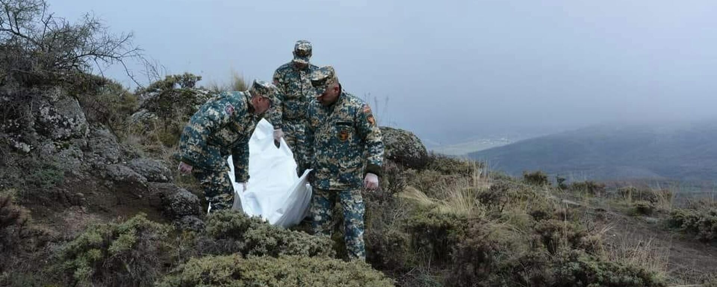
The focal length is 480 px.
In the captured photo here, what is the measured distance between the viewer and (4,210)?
338cm

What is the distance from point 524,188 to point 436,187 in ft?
4.84

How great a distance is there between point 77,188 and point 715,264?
6789 millimetres

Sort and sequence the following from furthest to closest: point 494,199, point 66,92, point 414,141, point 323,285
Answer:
point 414,141 → point 494,199 → point 66,92 → point 323,285

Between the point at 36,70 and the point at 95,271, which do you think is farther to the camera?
the point at 36,70

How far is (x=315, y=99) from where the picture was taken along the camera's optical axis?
4.49 m

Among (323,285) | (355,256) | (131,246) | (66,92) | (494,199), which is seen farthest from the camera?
(494,199)

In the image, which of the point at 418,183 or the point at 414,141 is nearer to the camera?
the point at 418,183

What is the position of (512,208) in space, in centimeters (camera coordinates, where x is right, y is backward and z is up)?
(202, -632, -85)

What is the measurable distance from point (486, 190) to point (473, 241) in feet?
9.45

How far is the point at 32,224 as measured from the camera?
380cm

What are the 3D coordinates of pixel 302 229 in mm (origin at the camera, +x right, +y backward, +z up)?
(-601, -5203, -923)

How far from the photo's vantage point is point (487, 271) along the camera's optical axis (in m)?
3.96

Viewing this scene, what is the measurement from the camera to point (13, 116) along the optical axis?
4684 millimetres

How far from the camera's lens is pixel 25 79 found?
15.8 feet

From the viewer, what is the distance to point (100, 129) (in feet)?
18.3

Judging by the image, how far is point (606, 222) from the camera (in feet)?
22.8

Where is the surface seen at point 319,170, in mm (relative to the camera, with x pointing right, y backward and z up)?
(-364, -4504, -256)

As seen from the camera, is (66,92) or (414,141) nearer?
(66,92)

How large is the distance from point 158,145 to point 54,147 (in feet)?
10.2

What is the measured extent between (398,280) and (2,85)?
4169 mm

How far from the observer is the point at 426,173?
8.82m

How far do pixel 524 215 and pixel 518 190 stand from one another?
1.53 m
